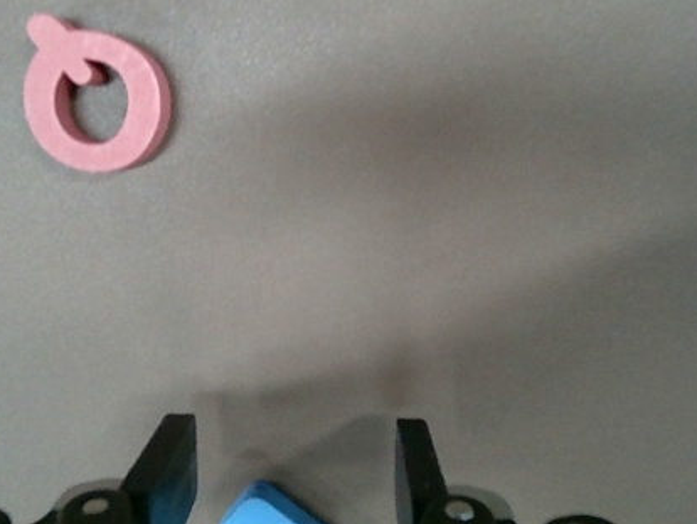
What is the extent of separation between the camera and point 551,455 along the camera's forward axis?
0.555 ft

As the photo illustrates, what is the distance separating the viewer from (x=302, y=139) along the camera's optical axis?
15.3cm

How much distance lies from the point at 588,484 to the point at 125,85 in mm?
152

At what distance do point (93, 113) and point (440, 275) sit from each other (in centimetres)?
9.3

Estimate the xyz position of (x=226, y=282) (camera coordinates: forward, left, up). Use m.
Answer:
(0.163, 0.030, -0.005)

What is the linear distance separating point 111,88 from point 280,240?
0.05 metres

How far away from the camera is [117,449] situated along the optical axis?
176 millimetres

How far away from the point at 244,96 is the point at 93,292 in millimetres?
63

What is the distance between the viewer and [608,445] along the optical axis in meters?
0.17

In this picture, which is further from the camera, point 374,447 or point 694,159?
point 374,447

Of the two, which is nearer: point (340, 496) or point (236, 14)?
point (236, 14)

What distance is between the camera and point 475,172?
6.01 inches

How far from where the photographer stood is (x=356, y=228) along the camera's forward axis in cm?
15.7

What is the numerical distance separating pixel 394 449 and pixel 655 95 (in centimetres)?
10.6

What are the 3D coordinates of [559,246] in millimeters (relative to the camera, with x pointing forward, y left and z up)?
(156, -50, 4)

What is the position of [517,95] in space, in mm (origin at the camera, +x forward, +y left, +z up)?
(148, -39, 38)

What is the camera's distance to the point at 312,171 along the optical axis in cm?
15.5

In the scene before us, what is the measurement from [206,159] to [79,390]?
0.232 feet

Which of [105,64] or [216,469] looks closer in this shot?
[105,64]

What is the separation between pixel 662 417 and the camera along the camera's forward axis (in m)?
0.17

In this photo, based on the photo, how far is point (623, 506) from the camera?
0.17 metres
